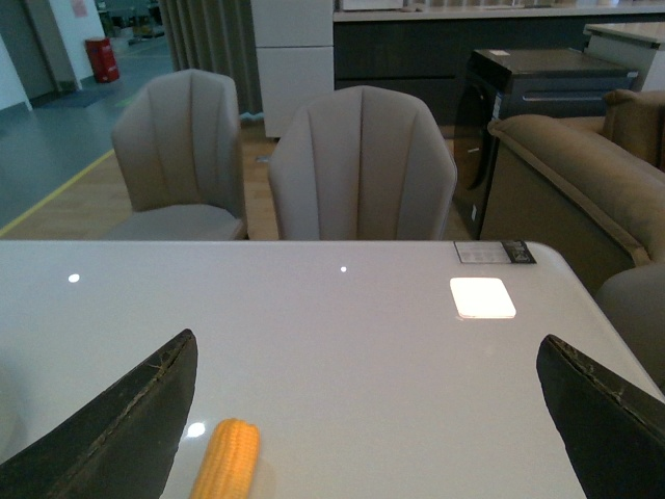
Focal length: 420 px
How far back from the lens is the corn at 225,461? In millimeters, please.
378mm
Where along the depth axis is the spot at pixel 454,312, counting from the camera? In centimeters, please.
65.7cm
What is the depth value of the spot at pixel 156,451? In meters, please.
0.081m
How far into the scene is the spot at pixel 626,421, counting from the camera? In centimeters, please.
7.3cm
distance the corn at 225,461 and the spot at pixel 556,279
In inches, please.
24.6in
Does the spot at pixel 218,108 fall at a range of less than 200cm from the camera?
yes
